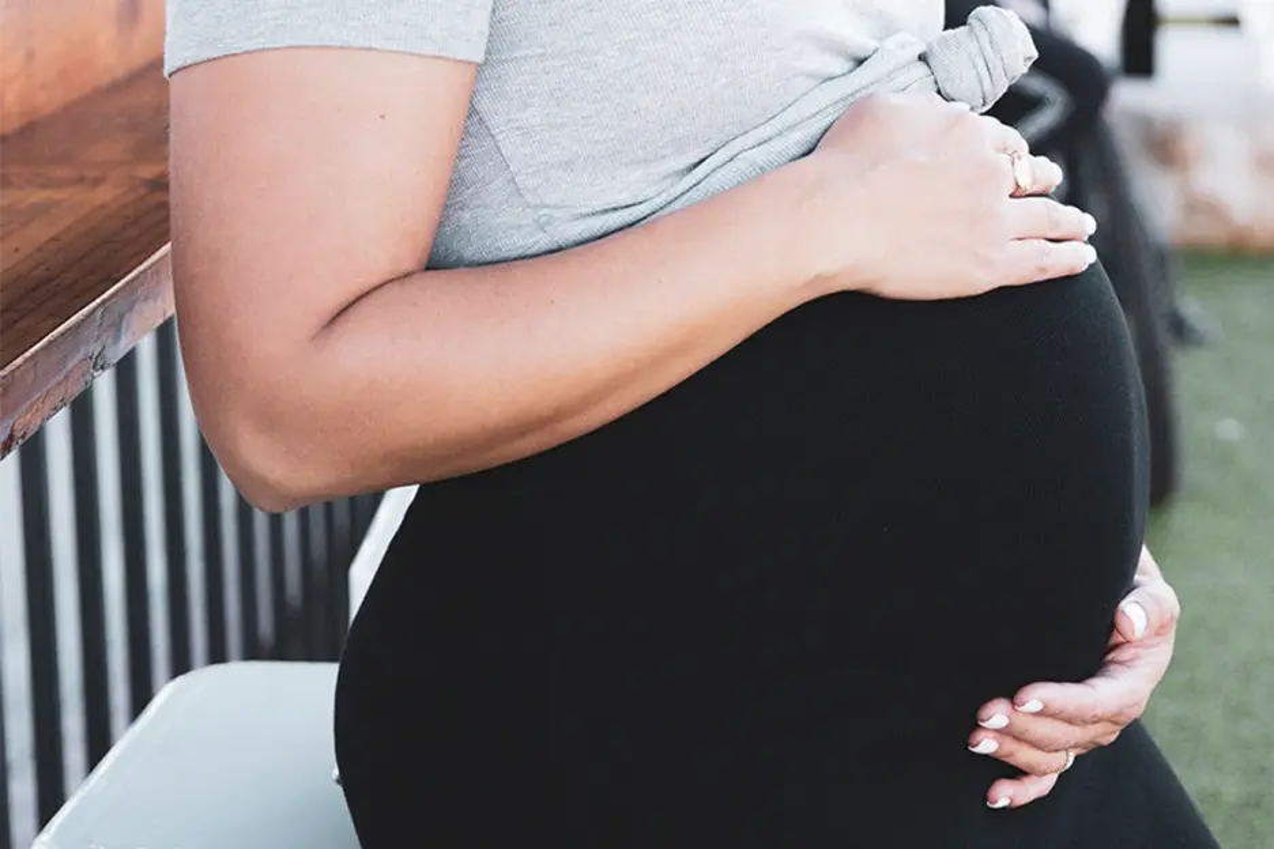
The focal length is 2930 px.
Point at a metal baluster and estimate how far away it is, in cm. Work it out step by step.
Position in the image: (41, 633)
Opposite edges: (33, 437), (51, 815)
Size in the image = sqrt((51 - 33)**2 + (815 - 437)**2) = 378 px
True size ~ 19.0 cm
Depth = focal length * true size / size in the image = 2930 * 19.0 / 378 = 147.3 cm
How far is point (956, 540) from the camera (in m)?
0.900
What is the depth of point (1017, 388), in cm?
91.8
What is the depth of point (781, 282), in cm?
86.7
